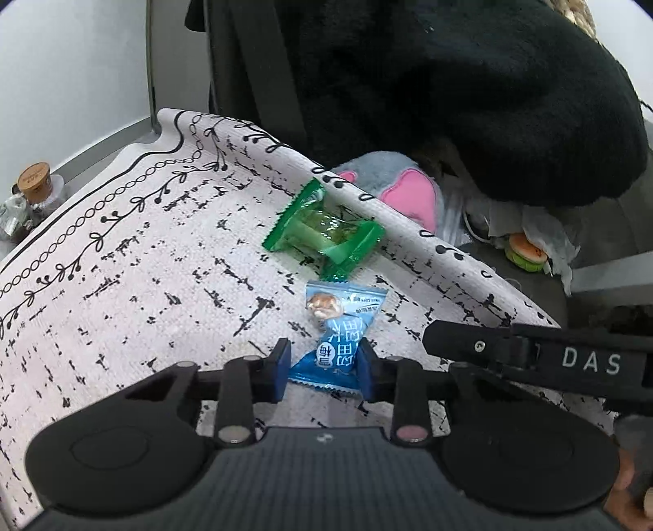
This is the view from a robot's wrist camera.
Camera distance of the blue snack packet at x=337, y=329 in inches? ~5.6 inches
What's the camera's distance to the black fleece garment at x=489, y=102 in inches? ~6.5 inches
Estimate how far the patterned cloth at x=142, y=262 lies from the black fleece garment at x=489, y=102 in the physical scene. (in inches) ~10.3 inches
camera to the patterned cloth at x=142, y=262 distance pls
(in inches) ~7.0 inches
